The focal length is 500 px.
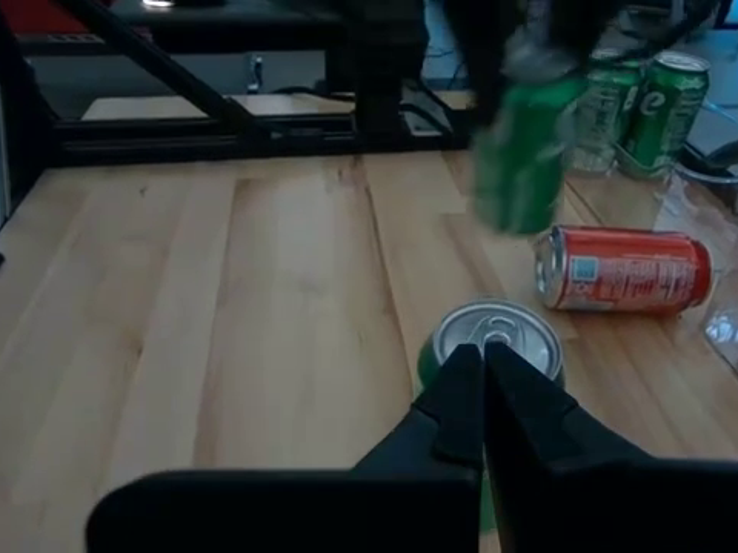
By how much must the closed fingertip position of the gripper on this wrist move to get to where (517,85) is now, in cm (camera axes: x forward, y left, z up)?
(16.3, -6.1, 12.6)

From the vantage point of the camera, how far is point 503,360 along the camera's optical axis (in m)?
0.092

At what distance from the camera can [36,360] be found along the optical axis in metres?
0.363

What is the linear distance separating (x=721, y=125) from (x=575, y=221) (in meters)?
0.257

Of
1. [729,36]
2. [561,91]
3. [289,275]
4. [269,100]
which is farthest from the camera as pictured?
[729,36]

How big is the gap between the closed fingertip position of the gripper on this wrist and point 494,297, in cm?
30.8

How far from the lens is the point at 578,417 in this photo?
0.223ft

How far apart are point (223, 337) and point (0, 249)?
0.234m

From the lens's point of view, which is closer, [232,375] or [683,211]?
[232,375]

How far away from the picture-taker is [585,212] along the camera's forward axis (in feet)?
1.629

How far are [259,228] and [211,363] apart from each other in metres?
0.161

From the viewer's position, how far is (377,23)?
1.614 ft

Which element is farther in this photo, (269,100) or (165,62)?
(269,100)

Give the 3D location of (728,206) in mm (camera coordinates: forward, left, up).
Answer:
(500, -390, 76)

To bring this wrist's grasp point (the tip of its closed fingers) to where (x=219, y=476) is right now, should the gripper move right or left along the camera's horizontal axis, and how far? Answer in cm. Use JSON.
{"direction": "left", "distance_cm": 3.2}

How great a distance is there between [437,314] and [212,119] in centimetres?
37.5

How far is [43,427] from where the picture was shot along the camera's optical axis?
1.057ft

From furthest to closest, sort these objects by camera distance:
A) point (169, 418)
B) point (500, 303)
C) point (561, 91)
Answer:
1. point (169, 418)
2. point (561, 91)
3. point (500, 303)

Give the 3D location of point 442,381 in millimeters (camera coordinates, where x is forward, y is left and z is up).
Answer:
(83, -12, -18)

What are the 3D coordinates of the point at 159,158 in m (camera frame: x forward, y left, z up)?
(0.569, 0.228, 0.129)

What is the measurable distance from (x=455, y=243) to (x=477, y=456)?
0.408 metres

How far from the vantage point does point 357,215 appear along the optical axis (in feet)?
1.621

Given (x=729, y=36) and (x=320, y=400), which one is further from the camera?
(x=729, y=36)

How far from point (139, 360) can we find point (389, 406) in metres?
0.178

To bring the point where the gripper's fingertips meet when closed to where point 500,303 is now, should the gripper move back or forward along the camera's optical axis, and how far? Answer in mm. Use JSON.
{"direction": "forward", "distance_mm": 116}

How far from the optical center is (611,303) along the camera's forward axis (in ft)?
1.181

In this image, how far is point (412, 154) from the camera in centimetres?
58.8
